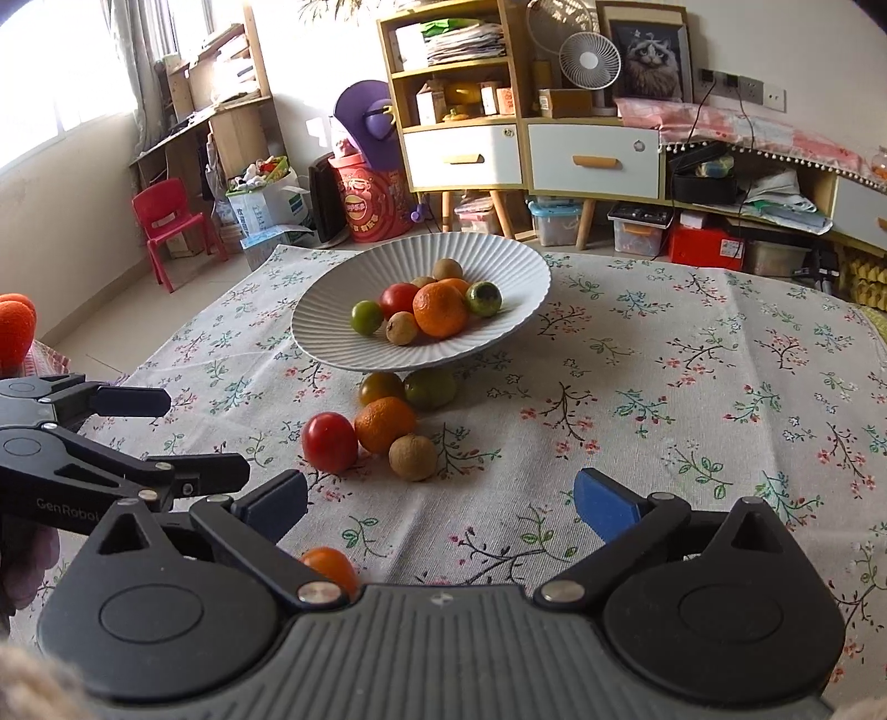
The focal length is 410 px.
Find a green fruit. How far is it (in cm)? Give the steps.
Pixel: (367, 316)
Endpoints: (353, 329), (378, 304)
Apparent span = √((378 - 353)² + (329 - 304)²) = 35 px
Actual span ≈ 2.7 cm
Distance from the camera = focal length × actual span / apparent span = 410 × 2.7 / 35 = 31.6 cm
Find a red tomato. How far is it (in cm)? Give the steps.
Pixel: (327, 436)
Endpoints: (329, 412), (329, 472)
Apparent span = 472 - 412 = 60 px
Actual span ≈ 3.6 cm
Distance from the camera = focal length × actual span / apparent span = 410 × 3.6 / 60 = 24.6 cm
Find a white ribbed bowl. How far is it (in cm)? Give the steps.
Pixel: (519, 271)
Endpoints: (293, 336), (547, 266)
Apparent span = √((547 - 293)² + (336 - 266)²) = 263 px
Actual span ≈ 20.4 cm
Distance from the camera = focal length × actual span / apparent span = 410 × 20.4 / 263 = 31.8 cm
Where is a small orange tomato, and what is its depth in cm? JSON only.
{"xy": [327, 561], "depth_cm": 17.3}
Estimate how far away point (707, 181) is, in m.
0.81
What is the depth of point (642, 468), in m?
0.20
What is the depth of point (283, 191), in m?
1.48
